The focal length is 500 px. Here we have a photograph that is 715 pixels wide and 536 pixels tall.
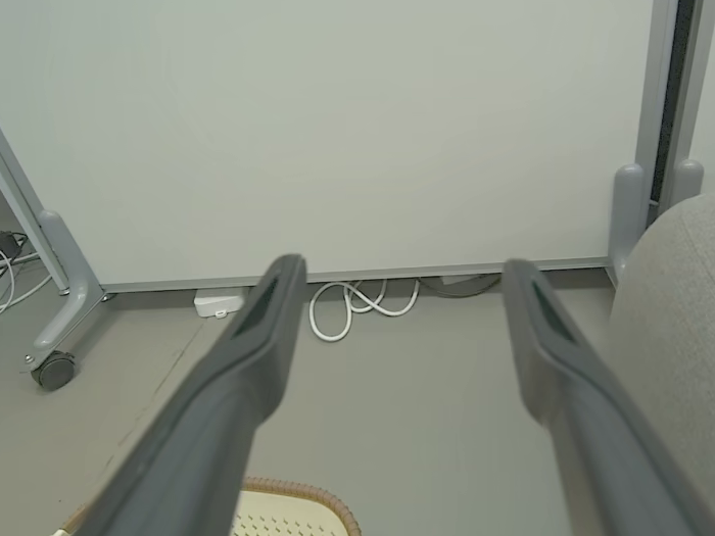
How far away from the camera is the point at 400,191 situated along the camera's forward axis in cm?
76.4

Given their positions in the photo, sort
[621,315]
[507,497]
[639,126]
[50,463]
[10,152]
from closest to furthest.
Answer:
[621,315], [507,497], [639,126], [50,463], [10,152]

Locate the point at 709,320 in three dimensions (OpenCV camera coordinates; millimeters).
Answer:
(240, 36, 318)

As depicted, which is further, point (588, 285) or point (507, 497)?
point (588, 285)

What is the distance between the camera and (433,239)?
2.643 ft

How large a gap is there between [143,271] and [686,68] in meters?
0.93

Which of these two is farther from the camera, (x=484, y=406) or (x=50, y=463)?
(x=50, y=463)

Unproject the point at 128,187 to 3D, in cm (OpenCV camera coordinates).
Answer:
(-37.4, -13.3, 84.5)

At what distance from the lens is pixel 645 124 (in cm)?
63.7

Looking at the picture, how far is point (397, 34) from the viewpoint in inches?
24.68

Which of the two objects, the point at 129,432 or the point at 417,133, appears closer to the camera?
the point at 417,133

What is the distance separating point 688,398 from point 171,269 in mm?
842

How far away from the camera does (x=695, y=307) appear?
33.5 cm

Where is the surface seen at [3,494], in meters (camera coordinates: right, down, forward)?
(-0.493, 0.316, 0.737)

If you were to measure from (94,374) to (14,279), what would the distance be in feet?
1.68

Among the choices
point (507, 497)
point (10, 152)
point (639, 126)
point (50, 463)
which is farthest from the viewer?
point (10, 152)

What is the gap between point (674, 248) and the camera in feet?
1.27

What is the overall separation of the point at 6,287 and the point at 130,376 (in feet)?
1.81

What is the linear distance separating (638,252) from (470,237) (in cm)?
34.8

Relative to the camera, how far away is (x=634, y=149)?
66.1 centimetres

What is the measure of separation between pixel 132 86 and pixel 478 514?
0.73 meters

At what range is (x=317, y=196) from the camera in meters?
0.80

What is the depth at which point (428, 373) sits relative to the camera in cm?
76.0
